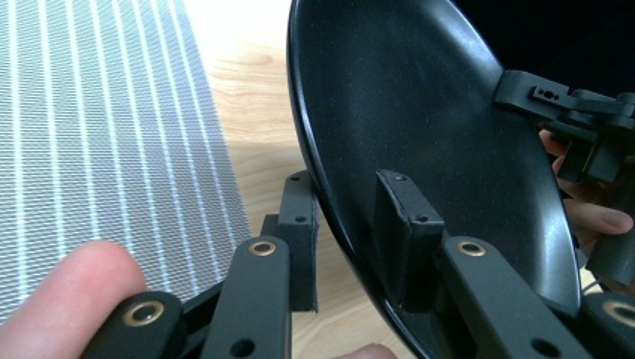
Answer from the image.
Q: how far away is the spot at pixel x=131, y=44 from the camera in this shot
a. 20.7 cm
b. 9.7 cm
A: a
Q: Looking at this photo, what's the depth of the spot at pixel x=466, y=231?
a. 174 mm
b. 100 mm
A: a
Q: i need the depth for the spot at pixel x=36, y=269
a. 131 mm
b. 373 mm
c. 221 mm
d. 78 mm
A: a
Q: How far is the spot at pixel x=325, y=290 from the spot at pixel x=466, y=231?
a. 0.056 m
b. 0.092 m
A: b
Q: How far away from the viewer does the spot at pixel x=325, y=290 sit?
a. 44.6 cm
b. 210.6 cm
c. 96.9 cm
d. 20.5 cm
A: d
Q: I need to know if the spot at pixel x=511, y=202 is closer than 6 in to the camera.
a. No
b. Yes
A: a
